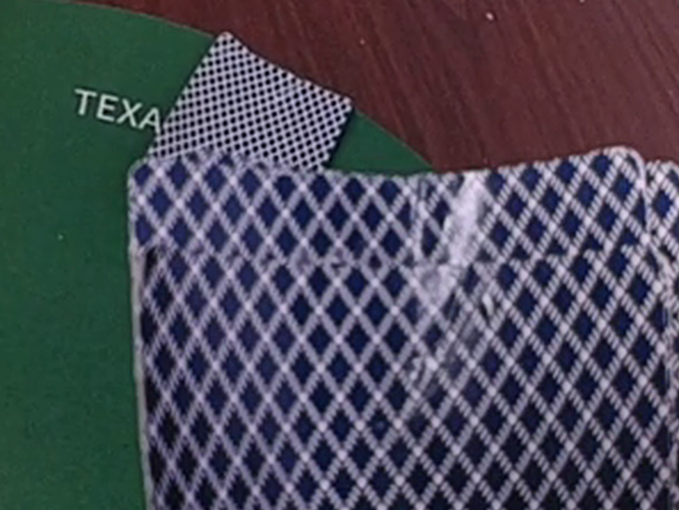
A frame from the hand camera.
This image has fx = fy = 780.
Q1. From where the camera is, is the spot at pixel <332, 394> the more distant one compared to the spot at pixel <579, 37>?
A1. No.

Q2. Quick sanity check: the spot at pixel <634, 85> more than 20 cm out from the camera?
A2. Yes.

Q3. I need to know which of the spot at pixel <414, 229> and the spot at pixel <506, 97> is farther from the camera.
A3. The spot at pixel <506, 97>.

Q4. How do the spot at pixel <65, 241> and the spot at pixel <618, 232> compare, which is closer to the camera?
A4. The spot at pixel <618, 232>.

